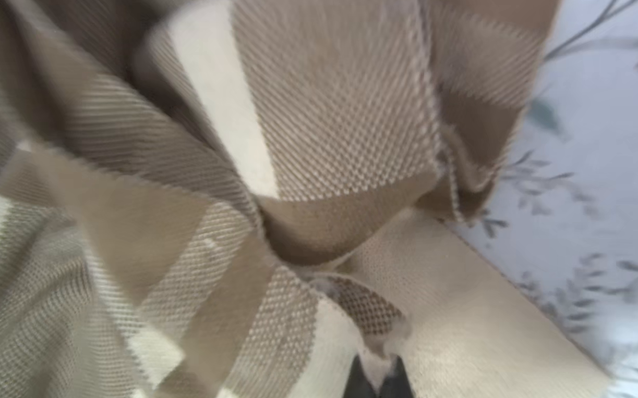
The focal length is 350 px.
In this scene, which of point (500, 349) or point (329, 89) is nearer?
point (329, 89)

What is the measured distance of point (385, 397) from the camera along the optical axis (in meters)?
0.08

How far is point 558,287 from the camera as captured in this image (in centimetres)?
11.8

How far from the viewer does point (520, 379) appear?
0.396ft

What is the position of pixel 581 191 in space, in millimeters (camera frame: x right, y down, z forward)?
(96, -2, 113)

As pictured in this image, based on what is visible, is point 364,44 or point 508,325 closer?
point 364,44

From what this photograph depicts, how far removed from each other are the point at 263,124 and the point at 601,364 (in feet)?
0.46

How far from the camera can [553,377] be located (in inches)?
4.60

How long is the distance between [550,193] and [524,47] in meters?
0.05

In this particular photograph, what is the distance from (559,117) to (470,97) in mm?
39

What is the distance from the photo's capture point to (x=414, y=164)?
0.301 ft

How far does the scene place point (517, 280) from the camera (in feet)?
0.41

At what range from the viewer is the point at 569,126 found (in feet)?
0.37

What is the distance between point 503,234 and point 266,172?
0.09 metres

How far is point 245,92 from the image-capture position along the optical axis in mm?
106

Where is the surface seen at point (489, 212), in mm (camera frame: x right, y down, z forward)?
(67, 5, 128)

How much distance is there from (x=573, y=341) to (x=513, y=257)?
0.112 feet

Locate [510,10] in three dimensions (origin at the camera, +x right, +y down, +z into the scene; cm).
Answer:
(6.1, -5.6, 10.0)

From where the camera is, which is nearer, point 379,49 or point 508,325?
point 379,49

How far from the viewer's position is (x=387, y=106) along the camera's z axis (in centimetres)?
9.0

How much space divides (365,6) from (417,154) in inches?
1.48
